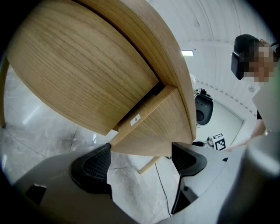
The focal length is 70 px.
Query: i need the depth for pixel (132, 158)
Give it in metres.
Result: 0.488
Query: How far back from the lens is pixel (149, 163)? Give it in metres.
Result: 0.387
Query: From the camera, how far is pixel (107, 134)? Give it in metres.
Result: 0.500
